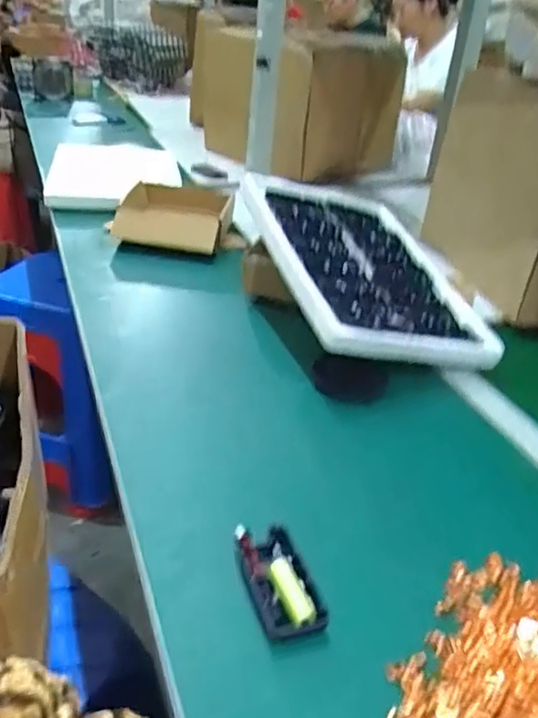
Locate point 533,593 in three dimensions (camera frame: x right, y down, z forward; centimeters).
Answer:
(19.9, 17.6, 48.8)

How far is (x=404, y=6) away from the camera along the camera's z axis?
2.169 m

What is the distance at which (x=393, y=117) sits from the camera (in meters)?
1.435

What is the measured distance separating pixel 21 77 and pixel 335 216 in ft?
5.445

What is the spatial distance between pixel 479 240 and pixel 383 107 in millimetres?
571

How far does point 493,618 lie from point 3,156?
208.6 cm

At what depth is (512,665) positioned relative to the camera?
431 mm

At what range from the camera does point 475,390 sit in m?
0.771

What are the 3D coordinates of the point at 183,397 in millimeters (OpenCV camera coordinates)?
(-95, 43, 709)

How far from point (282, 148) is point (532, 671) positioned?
1.109m

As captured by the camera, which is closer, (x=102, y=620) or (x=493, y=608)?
(x=493, y=608)

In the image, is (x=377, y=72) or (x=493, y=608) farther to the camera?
(x=377, y=72)

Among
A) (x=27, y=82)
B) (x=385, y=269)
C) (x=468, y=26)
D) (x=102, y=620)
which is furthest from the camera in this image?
(x=27, y=82)

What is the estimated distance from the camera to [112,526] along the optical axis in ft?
4.686

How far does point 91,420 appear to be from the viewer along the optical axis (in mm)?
1321

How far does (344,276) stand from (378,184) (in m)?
0.759

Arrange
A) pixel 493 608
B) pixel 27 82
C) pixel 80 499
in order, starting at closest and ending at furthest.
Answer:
pixel 493 608, pixel 80 499, pixel 27 82

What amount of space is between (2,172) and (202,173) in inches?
43.50

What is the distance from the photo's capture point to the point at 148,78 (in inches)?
84.94

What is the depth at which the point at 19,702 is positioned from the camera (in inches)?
11.26

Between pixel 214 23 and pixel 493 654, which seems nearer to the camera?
pixel 493 654

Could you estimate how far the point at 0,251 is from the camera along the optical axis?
191.6 cm

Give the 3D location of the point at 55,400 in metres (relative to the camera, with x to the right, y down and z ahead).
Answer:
(-0.482, 0.094, 1.437)
